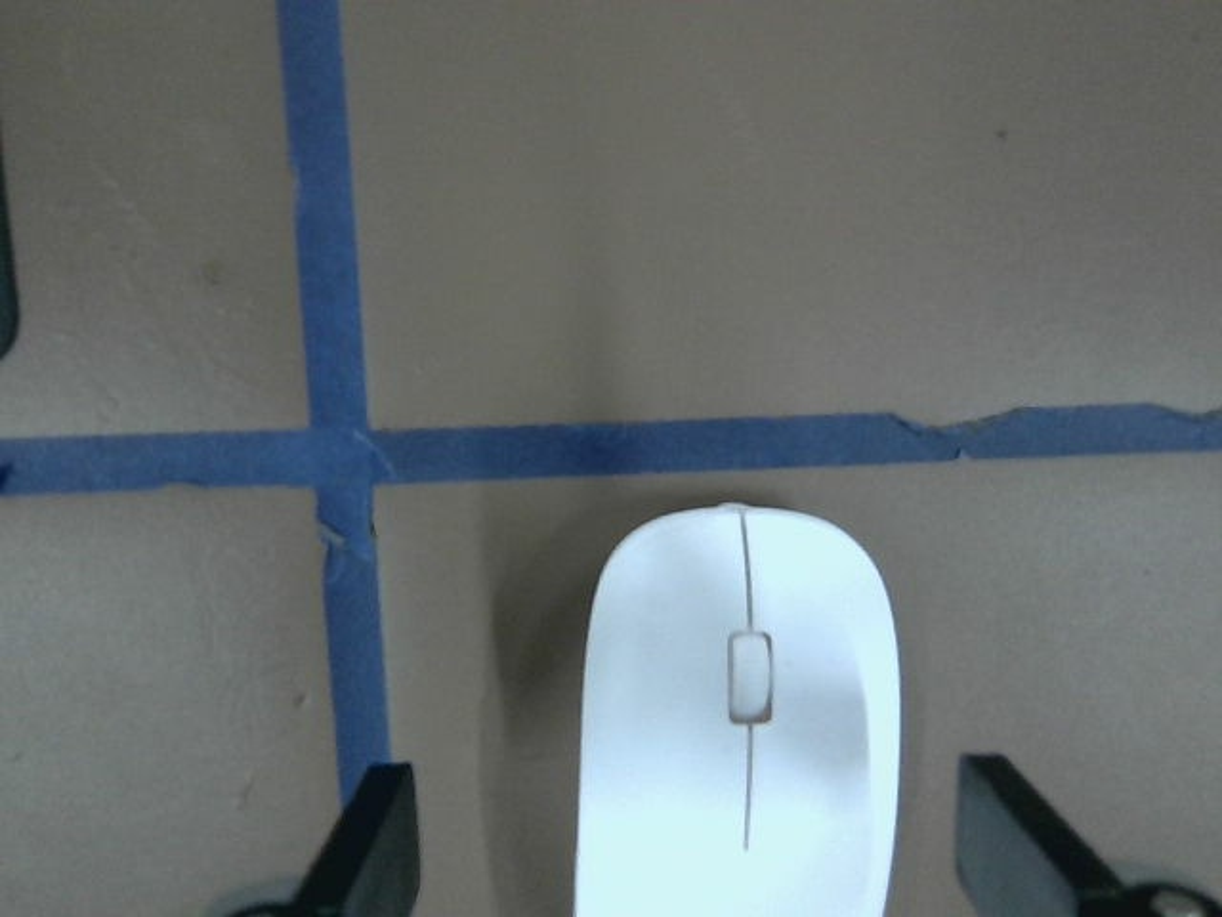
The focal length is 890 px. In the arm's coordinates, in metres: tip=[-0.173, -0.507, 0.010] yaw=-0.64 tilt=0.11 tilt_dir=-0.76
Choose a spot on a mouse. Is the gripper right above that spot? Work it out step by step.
Mouse: pixel (739, 778)
Spot straight below the gripper: (680, 778)
Gap right in the picture ~ 0.009 m
Gap up in the picture ~ 0.003 m
Picture right, in the arm's axes = (cos(yaw), sin(yaw)) = (cos(-0.64), sin(-0.64)) = (0.802, -0.597)
Picture up, in the arm's axes = (-sin(yaw), cos(yaw)) = (0.597, 0.802)
Move = gap right * picture right + gap up * picture up = 0.009 * (0.802, -0.597) + 0.003 * (0.597, 0.802) = (0.009, -0.003) m
Goal = tip + move = (-0.173, -0.507) + (0.009, -0.003) = (-0.164, -0.510) m
Length of the move = sqrt(0.009**2 + (-0.003)**2) = 0.009 m
Lined up (within 0.02 m)? 0.009 < 0.02, so yes
